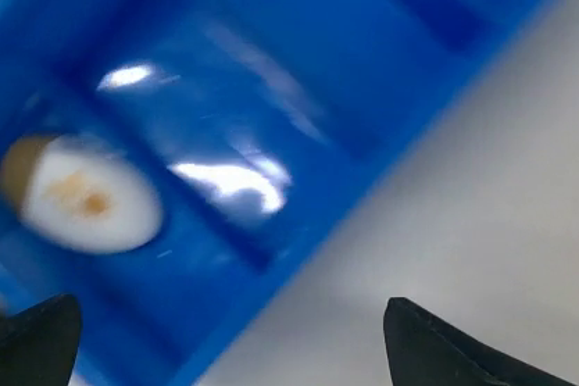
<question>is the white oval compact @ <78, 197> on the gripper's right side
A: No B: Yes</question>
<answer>A: No</answer>
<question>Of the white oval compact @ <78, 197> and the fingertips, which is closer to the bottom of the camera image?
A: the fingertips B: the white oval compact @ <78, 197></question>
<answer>A: the fingertips</answer>
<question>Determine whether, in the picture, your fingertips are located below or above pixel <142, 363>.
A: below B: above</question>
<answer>B: above</answer>
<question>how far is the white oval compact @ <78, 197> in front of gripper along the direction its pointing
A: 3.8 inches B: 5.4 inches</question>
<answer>B: 5.4 inches</answer>
